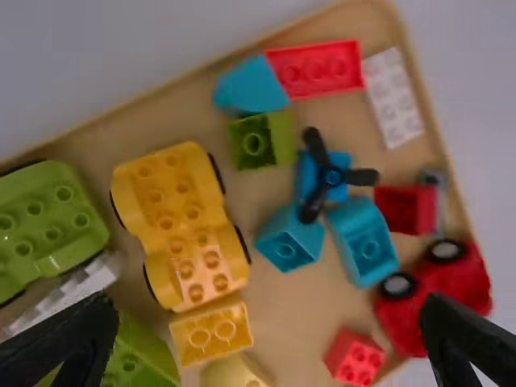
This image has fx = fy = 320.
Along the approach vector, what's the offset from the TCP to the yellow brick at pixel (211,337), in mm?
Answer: 70 mm or so.
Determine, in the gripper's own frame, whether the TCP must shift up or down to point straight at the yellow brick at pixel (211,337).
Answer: You'd move down.
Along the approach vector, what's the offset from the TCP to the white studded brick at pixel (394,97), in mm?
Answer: 162 mm or so.
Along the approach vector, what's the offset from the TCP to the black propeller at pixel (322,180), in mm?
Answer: 115 mm or so.
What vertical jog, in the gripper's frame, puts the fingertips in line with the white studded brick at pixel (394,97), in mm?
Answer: Go 38 mm up.
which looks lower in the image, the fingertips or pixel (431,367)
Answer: Pixel (431,367) is lower in the image.
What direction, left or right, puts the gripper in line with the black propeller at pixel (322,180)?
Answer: That's right.
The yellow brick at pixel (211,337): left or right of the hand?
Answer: Left for the yellow brick at pixel (211,337).
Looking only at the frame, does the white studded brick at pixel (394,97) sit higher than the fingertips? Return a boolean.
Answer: True.
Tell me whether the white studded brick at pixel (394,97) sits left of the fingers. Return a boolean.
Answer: false
